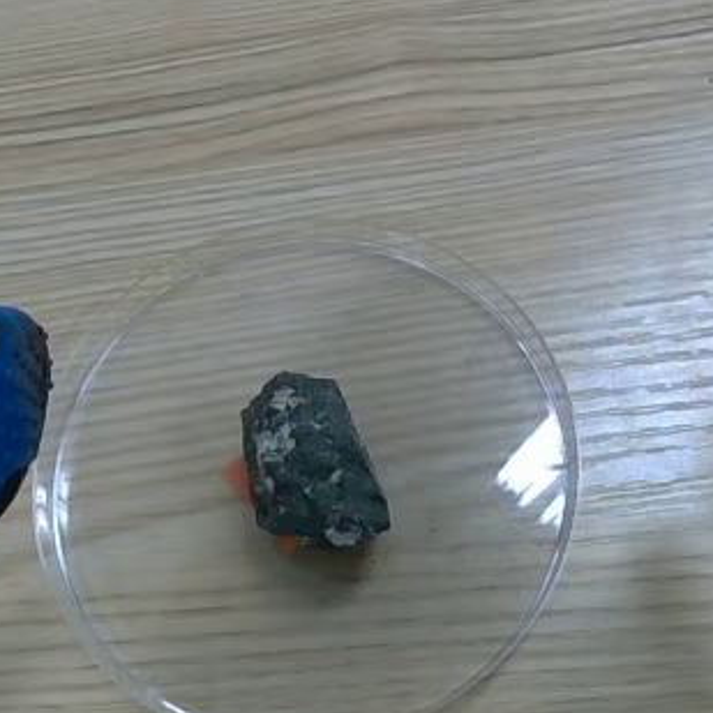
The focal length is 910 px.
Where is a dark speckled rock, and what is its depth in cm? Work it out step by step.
Position in the image: (317, 492)
Endpoints: (268, 380), (337, 547)
Span in the image = √((337 − 268)² + (547 − 380)²) = 181 px
Physical span ≈ 2.9 cm
Distance = focal length × physical span ÷ span in the image = 910 × 2.9 ÷ 181 = 14.6 cm
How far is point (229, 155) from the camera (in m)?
0.198
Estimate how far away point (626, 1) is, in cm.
20.3
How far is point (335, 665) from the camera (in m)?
0.149
